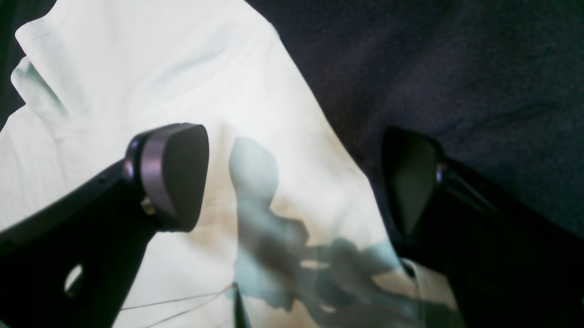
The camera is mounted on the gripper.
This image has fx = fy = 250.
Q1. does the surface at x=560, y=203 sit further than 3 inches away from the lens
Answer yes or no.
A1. Yes

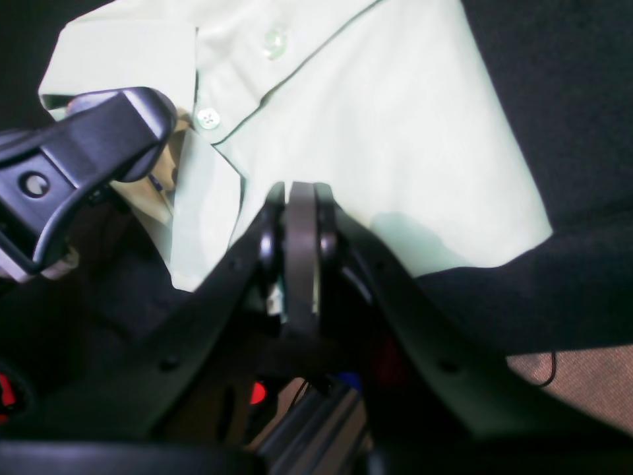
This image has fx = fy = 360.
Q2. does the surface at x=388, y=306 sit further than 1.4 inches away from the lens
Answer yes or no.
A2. Yes

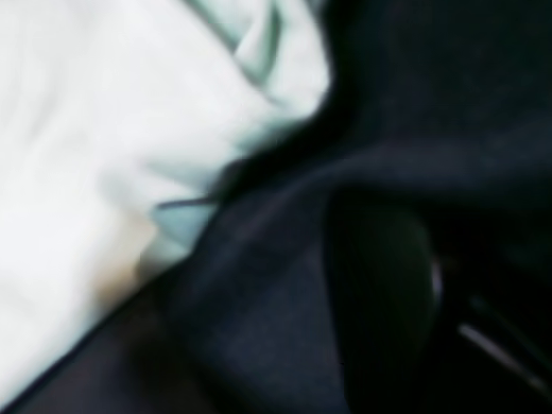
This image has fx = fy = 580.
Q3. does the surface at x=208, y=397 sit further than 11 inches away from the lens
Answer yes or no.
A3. No

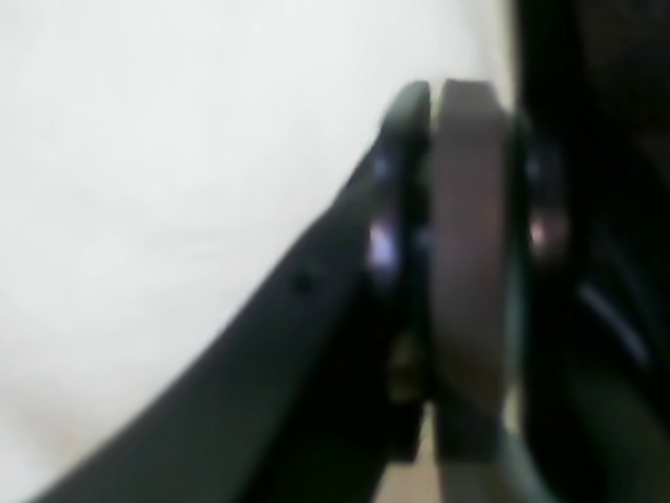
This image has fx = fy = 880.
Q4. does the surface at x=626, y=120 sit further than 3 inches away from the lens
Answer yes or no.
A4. Yes

